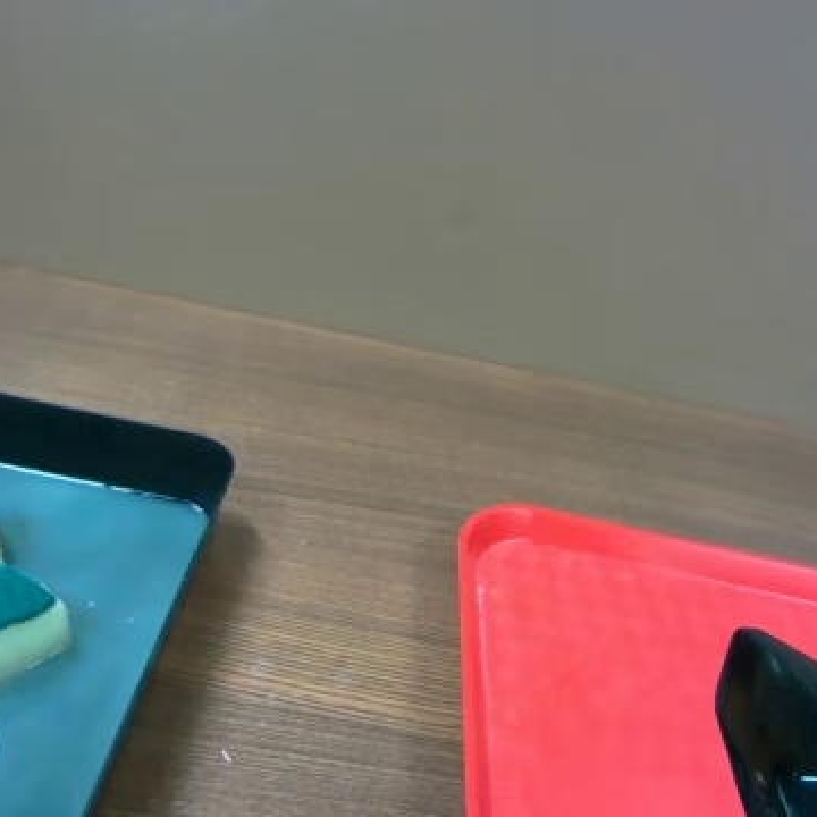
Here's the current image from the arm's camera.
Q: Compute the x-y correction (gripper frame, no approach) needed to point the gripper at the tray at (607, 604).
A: right 132 mm, down 186 mm
